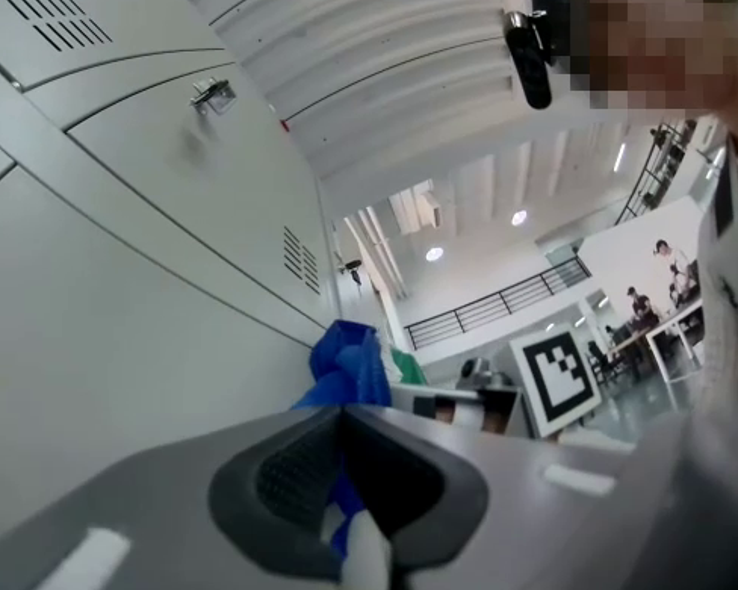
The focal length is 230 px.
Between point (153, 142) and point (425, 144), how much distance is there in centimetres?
164.5

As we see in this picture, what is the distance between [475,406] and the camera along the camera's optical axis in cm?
13.5

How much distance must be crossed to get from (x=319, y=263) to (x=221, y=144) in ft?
0.59

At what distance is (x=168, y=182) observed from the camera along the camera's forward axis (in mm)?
90

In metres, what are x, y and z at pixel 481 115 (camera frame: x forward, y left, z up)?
(1.288, -0.818, 1.219)

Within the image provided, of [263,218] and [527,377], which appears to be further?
[263,218]

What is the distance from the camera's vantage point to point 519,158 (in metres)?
3.99

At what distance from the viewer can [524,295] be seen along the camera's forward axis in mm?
5586

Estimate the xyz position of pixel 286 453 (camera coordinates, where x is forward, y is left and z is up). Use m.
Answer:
(0.065, 0.026, -0.054)

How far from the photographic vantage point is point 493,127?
1.26 m

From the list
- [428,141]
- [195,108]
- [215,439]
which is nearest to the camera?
[215,439]

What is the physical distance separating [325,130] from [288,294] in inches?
60.73

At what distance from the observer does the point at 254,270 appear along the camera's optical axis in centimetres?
14.9

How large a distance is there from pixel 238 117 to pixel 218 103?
4.2 centimetres

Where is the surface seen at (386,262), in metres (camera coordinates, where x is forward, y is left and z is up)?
(5.689, -0.442, 0.810)

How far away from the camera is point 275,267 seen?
18.1 cm

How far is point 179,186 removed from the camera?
3.86 inches

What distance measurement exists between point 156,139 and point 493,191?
19.287ft

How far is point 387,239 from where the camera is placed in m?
5.28

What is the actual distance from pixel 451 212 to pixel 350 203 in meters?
4.25

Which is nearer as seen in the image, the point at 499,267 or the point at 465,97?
the point at 465,97

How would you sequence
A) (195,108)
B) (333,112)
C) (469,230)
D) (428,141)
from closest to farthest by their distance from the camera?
(195,108) < (333,112) < (428,141) < (469,230)
